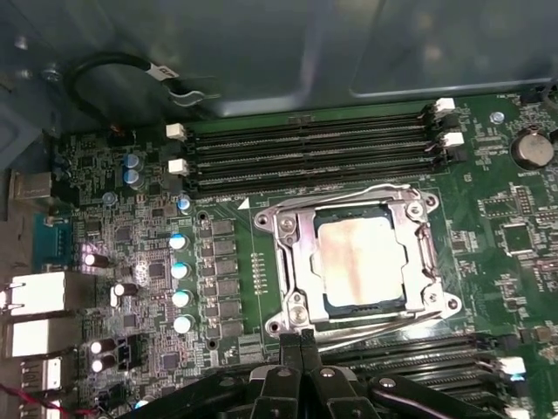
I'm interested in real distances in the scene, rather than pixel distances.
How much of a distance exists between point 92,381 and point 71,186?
100 millimetres

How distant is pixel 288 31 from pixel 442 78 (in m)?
0.098

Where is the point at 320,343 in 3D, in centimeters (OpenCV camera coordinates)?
(2.2, 6.6, 17.4)

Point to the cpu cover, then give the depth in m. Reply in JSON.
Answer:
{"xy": [297, 229], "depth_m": 0.183}

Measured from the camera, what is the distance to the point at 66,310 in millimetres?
153

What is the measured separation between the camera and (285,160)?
19.3 cm

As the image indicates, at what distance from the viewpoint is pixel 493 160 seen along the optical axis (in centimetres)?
20.0

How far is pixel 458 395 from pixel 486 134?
14.5 cm

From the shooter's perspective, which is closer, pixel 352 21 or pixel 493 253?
pixel 352 21

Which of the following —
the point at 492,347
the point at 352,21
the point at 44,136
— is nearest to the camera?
the point at 352,21

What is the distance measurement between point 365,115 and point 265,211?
8.2 cm

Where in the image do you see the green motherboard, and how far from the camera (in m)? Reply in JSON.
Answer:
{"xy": [514, 252], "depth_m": 0.189}

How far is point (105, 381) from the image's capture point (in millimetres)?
167

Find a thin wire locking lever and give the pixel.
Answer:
[384,325]

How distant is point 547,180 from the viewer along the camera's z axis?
0.652 feet

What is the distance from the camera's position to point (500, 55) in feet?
0.578

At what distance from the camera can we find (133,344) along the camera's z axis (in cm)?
16.9

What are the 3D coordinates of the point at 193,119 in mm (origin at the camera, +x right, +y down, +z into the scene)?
(-49, -54, 200)

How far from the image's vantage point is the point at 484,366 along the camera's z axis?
0.551 ft

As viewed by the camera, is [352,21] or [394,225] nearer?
[352,21]
